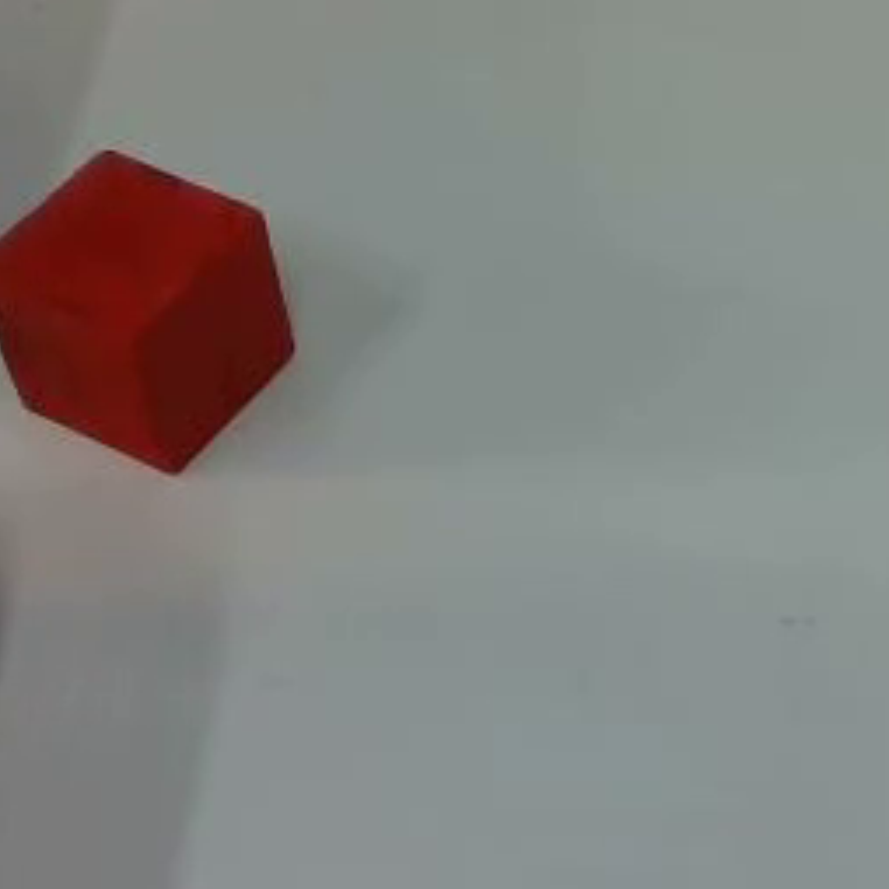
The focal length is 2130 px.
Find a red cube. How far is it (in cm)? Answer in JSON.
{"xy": [138, 316], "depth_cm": 49.4}
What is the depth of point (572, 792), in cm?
46.1
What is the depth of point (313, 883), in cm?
44.9
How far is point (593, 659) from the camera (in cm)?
48.4
